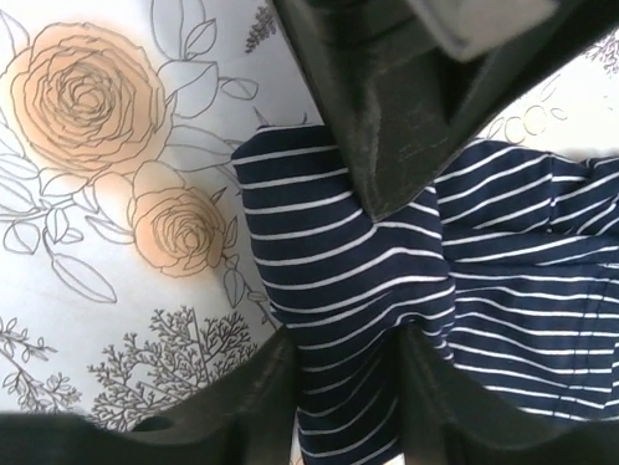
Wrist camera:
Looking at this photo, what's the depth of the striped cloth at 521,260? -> About 15.6 cm from the camera.
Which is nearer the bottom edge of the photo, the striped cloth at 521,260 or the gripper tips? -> The gripper tips are closer to the bottom edge than the striped cloth at 521,260.
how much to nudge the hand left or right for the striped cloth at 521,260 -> Approximately 5.5 cm right.
